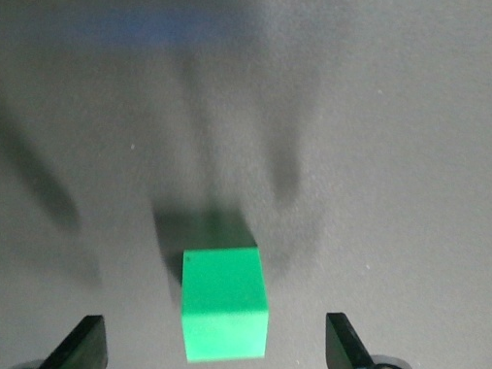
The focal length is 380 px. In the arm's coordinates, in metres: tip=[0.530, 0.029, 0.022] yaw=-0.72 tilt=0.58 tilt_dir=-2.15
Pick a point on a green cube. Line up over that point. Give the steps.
Green cube: pixel (223, 302)
Going straight down, the gripper lands at: (217, 338)
Offset right in the picture ≈ 0.004 m
Offset up in the picture ≈ 0.022 m
Picture right, in the arm's axes = (cos(yaw), sin(yaw)) = (cos(-0.72), sin(-0.72)) = (0.752, -0.659)
Picture up, in the arm's axes = (-sin(yaw), cos(yaw)) = (0.659, 0.752)
Move = offset right · picture right + offset up · picture up = 0.004 · (0.752, -0.659) + 0.022 · (0.659, 0.752) = (0.018, 0.014) m
Target = tip + move = (0.530, 0.029) + (0.018, 0.014) = (0.548, 0.043) m
Length of the move = √(0.018² + 0.014²) = 0.023 m
Lined up before moving (within 0.02 m)? 0.023 ≥ 0.02, so no
